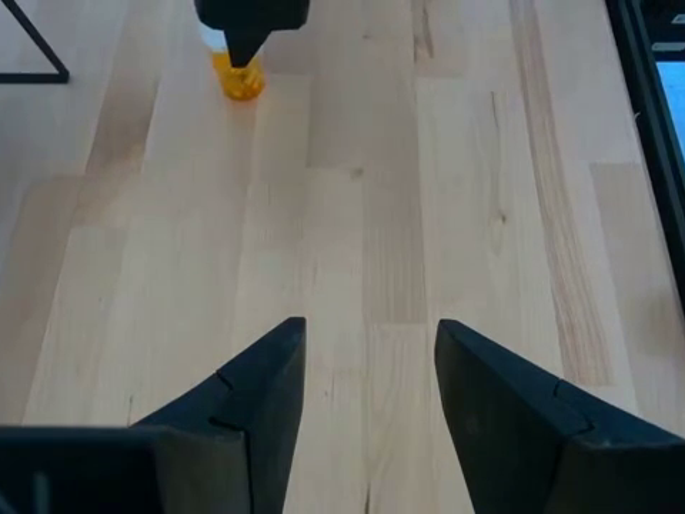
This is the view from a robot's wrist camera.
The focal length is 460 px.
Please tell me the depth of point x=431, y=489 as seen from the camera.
0.299 metres

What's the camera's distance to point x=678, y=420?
0.316 metres

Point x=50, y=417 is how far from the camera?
0.314 metres

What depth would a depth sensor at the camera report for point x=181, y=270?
0.354 metres

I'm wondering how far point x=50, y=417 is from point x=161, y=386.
0.079 metres

